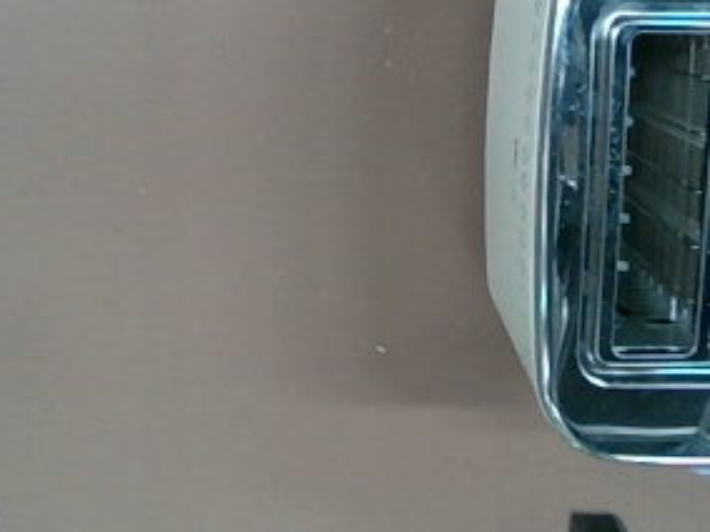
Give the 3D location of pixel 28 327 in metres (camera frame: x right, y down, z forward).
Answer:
(-0.201, 0.037, 0.603)

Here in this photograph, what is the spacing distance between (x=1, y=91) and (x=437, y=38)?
257 mm

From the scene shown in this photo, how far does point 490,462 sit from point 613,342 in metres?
0.231

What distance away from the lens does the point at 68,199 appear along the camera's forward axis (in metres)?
0.580

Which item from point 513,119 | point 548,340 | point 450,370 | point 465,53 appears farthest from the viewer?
point 450,370

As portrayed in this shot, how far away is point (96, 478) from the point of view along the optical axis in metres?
0.633

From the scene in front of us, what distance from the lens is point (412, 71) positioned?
56.1cm

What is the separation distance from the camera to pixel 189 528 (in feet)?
2.114

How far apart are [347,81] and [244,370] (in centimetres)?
19.1

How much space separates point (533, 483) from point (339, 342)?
0.157 m

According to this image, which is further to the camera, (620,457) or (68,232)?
(68,232)

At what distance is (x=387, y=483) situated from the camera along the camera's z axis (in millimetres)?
637

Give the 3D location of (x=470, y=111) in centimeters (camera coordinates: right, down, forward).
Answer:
(6.8, -9.2, 56.9)

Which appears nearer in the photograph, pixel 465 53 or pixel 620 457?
pixel 620 457

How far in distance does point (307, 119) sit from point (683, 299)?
242 millimetres

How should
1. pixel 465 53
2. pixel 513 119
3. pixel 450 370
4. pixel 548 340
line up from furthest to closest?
pixel 450 370 → pixel 465 53 → pixel 513 119 → pixel 548 340

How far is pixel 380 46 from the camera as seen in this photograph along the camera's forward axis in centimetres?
55.7

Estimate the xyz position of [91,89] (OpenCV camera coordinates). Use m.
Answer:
(-0.154, -0.104, 0.561)

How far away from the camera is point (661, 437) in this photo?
1.428ft

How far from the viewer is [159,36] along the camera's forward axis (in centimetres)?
55.3

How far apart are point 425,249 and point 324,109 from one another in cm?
10.5

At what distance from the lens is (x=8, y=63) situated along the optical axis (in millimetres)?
557

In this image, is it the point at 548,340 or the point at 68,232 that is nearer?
the point at 548,340
